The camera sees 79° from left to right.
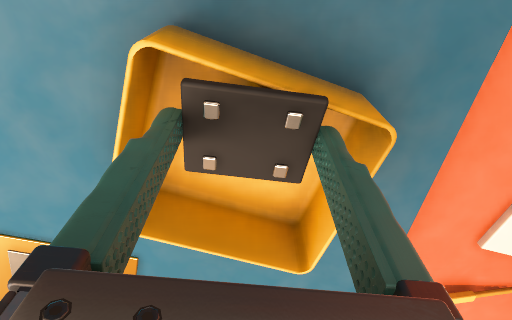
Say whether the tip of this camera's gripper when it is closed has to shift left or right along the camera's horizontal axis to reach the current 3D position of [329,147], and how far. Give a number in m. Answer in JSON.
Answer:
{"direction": "right", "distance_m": 0.037}

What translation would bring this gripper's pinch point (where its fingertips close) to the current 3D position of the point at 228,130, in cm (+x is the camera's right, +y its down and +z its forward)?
(-1.1, 0.0, -0.7)

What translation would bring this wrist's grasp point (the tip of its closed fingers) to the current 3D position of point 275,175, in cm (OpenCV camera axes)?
(1.4, 2.4, 1.0)

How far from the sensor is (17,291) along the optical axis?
64 mm

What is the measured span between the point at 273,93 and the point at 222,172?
0.06m

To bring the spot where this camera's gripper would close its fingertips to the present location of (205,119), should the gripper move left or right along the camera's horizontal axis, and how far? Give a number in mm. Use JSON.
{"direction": "left", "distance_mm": 22}

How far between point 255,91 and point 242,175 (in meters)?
0.06

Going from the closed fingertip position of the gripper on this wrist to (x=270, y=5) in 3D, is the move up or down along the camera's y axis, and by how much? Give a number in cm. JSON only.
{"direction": "up", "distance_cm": 7.4}

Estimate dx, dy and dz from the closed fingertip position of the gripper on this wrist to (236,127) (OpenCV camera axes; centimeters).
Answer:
(-0.6, -0.1, -0.9)

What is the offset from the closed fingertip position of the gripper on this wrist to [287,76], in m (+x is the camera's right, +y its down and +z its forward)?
(0.021, -0.030, 0.004)

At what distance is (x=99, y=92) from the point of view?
20.6 cm

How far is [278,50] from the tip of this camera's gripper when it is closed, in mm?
61

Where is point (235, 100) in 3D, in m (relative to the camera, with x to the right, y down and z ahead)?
(-0.010, -0.028, 0.147)

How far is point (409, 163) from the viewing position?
0.777ft

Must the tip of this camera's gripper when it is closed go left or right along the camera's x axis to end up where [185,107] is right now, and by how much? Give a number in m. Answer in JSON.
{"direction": "left", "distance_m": 0.031}

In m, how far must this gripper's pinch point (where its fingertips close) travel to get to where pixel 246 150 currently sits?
0.01

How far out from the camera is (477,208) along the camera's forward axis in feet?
0.93

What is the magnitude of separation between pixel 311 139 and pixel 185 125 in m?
0.07

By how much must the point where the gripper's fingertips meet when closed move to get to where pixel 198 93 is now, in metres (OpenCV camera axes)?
(-0.023, -0.015, -0.022)

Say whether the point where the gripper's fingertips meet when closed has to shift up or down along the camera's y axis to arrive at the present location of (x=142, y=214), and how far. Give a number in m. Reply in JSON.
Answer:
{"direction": "down", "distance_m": 0.034}
